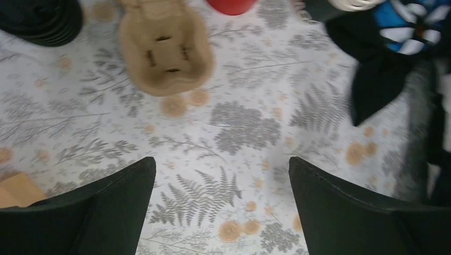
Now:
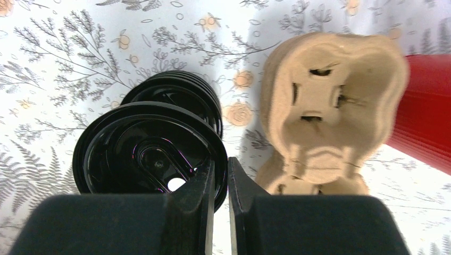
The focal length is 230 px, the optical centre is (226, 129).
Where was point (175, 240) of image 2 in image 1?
on the gripper
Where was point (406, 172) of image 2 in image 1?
[257, 36]
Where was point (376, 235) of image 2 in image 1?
on the gripper
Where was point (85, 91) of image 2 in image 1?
out of view
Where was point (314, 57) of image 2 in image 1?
out of view
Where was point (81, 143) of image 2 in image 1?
out of view
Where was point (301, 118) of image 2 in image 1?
out of view
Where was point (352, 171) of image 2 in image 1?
[181, 3]
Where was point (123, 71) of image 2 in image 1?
out of view
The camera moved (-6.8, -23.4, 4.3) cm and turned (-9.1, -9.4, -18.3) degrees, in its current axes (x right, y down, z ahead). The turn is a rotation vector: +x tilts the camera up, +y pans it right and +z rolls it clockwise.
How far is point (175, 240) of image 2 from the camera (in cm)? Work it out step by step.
Match in image 1: it moves with the camera, so can't triangulate
Depth by eye ~ 4.1 cm
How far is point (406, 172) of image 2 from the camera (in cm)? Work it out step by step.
Match in image 1: (257, 36)
Lens distortion: small
Without the rotation = (257, 36) rotated by (9.1, 9.4, 18.3) degrees = (338, 8)
Shift in y = 8 - 172 = -164 px
Pixels from centre = 8 - 129 = -121 px
Depth = (focal length * move down - pixels from centre * move ahead) / shift = (230 * (-23.4) - (-121) * 4.3) / (-164) = (-5382 - (-520.3)) / (-164) = -4861.7 / (-164) = 29.6 cm
